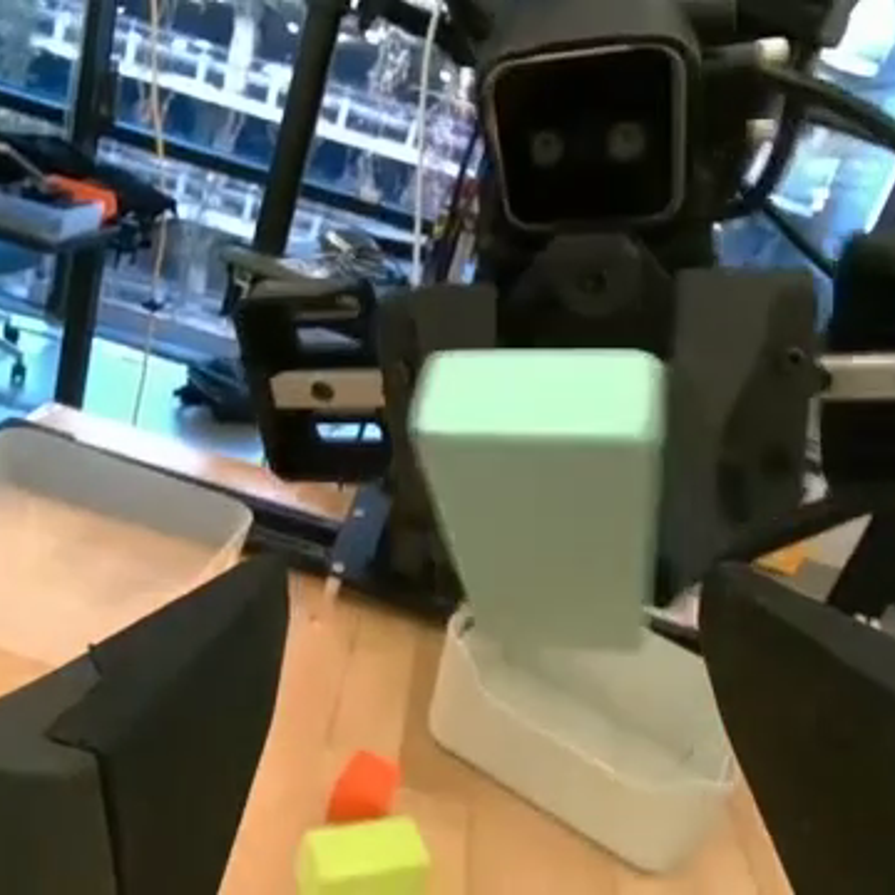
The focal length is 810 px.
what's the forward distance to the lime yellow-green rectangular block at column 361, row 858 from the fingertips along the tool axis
Roughly 21.6 cm
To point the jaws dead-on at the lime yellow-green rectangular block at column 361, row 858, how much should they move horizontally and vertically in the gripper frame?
Left by 4.2 cm; down by 27.6 cm
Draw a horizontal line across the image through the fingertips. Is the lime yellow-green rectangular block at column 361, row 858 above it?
No
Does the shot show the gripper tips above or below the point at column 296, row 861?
Above
